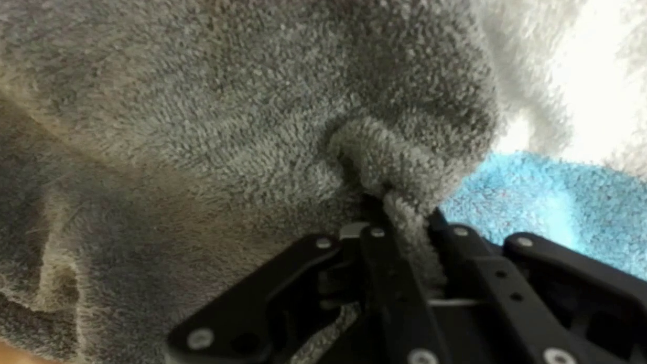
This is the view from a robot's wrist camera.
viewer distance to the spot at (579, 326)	10.4 cm
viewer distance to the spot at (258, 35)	15.3 cm
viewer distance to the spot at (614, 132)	15.6 cm
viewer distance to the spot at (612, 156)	16.1 cm
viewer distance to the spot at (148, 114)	16.8 cm
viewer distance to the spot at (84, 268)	17.8 cm
